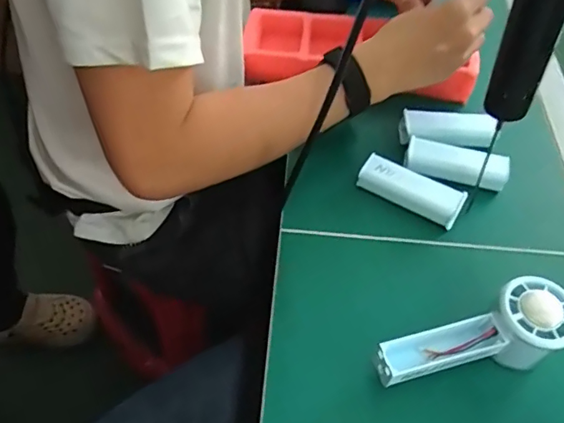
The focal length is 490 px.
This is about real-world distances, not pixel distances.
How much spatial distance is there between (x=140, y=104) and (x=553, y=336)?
1.153 feet

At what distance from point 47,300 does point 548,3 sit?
1.178 metres

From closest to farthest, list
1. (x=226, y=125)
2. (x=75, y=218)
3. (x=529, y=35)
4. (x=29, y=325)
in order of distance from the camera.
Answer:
1. (x=529, y=35)
2. (x=226, y=125)
3. (x=75, y=218)
4. (x=29, y=325)

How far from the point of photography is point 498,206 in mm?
504

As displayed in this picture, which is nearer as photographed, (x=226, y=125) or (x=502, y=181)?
(x=226, y=125)

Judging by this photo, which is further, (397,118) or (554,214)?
(397,118)

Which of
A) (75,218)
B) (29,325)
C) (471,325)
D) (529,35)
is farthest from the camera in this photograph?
(29,325)

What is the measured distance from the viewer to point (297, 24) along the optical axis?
625 mm

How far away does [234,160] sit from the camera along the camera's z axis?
460 mm

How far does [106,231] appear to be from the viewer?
616 mm

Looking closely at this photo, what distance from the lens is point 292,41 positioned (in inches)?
24.81

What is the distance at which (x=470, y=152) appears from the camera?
1.670 feet

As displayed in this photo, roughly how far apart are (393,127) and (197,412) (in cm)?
37.9

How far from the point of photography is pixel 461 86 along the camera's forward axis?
1.878 feet

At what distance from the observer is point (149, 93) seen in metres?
0.371

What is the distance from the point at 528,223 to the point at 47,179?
0.537 m

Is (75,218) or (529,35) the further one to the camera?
(75,218)

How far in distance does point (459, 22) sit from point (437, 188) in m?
0.157

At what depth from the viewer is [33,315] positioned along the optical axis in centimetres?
113.1

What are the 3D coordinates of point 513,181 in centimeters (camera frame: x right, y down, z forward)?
(23.8, -3.1, 50.5)

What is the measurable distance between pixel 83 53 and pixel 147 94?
52 millimetres

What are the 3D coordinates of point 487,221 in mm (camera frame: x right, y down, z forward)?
(209, 10, 499)

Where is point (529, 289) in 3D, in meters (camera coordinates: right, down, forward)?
(0.190, 0.060, 0.377)
